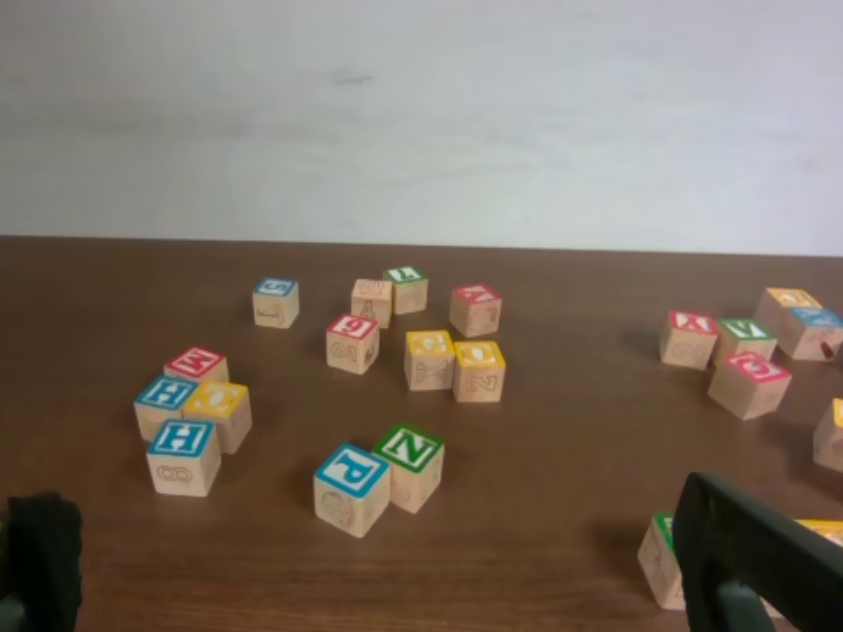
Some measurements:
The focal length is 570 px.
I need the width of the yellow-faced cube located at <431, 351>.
0.032 metres.
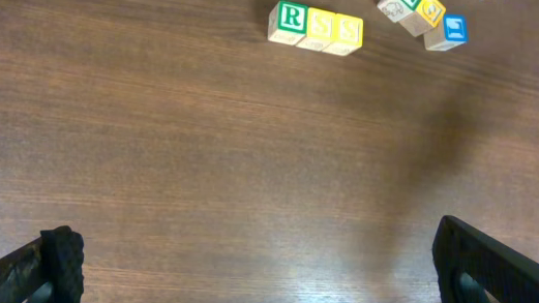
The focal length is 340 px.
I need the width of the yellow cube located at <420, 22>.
0.029 metres.
